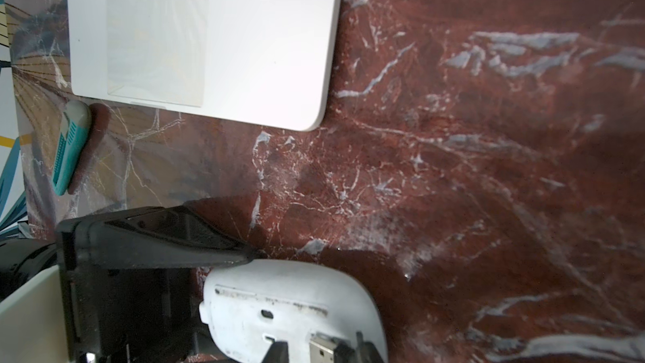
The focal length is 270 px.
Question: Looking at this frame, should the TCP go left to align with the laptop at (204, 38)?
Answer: yes

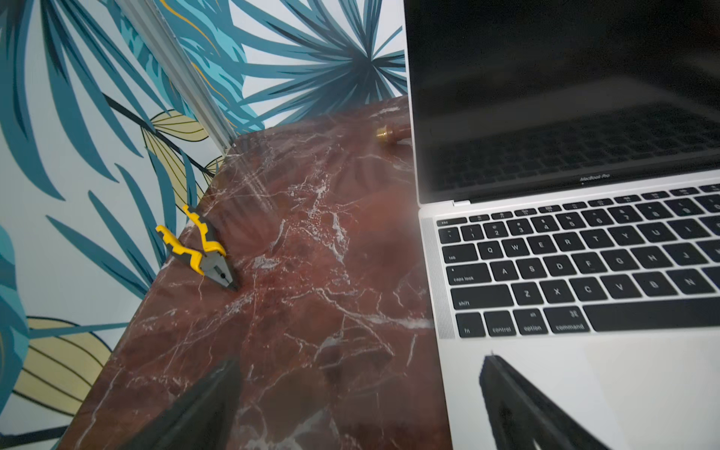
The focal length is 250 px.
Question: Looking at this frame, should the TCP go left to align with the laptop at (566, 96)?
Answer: no

